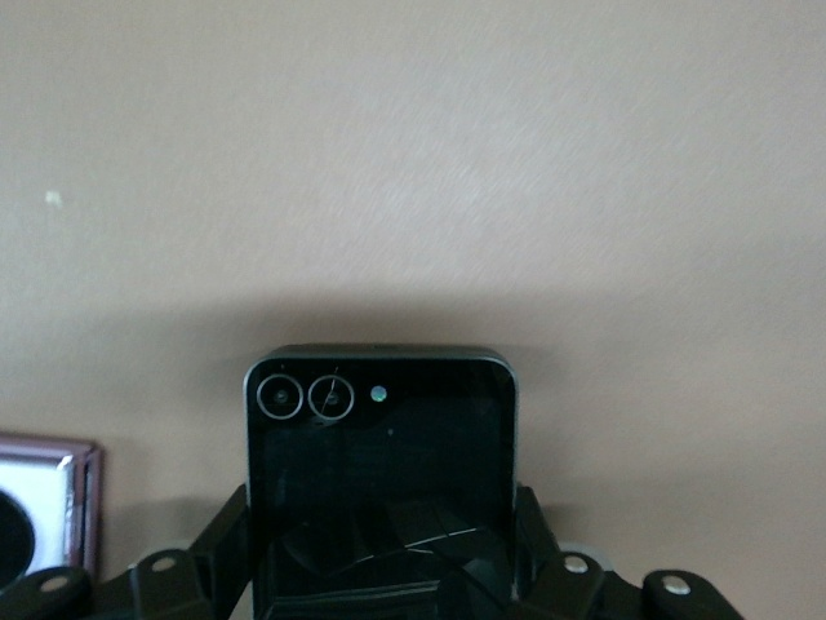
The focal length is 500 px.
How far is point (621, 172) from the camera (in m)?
0.140
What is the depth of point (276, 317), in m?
0.141
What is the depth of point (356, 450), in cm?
12.9
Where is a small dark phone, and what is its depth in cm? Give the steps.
Position in the image: (382, 485)
Edge pixels: (248, 482), (514, 482)
Span in pixels = 514 − 248 = 266 px
Physical span ≈ 7.0 cm
Distance from the camera = focal length × physical span / span in pixels = 500 × 7.0 / 266 = 13.2 cm
